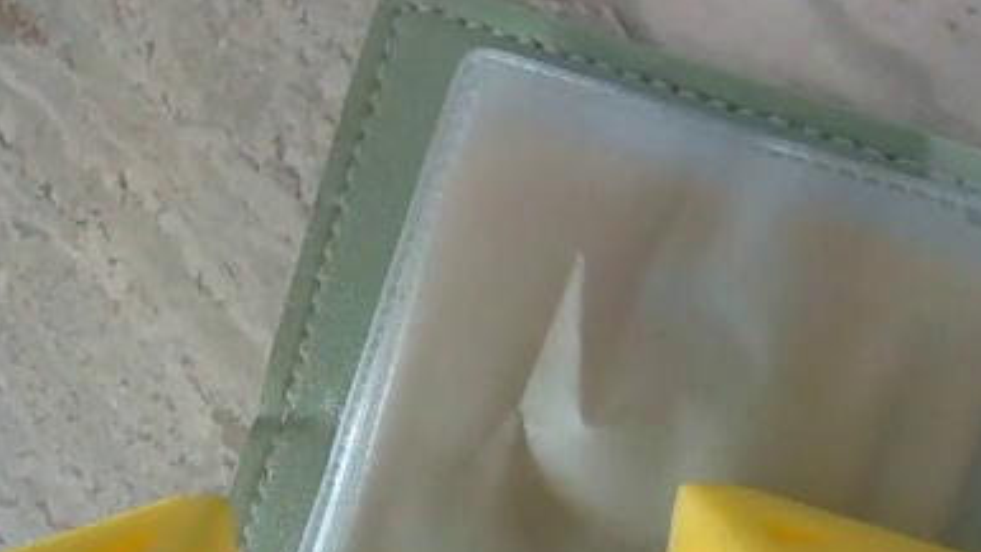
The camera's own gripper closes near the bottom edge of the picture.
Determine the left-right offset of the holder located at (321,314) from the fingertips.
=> 0.016 metres left.
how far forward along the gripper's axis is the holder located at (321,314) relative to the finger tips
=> 0.032 metres more.
